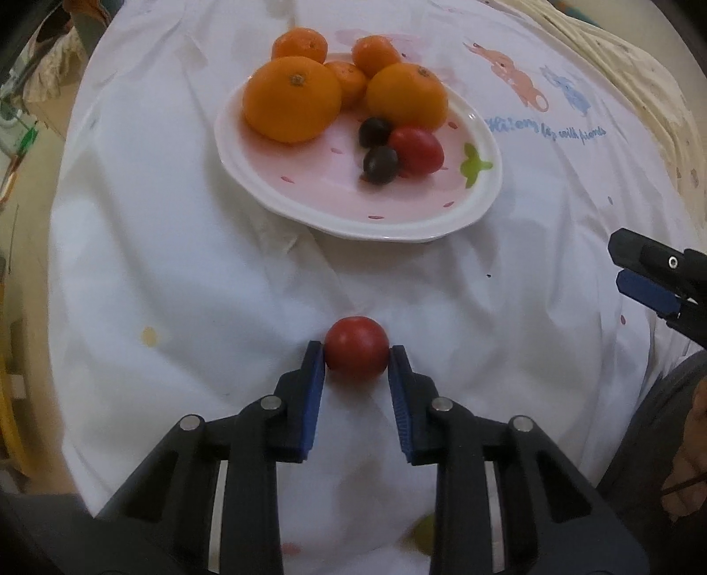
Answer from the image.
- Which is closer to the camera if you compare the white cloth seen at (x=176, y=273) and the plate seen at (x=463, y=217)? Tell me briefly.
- The white cloth, by the look of it.
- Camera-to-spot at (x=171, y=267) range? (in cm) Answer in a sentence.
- I'd estimate 11.5 cm.
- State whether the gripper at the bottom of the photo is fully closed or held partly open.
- Partly open, around a red object
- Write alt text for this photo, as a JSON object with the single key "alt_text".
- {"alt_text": "A black two-fingered gripper holds a small round red fruit above a white cloth, with a plate of orange citrus and other small fruit behind it."}
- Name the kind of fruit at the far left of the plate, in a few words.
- An orange citrus fruit
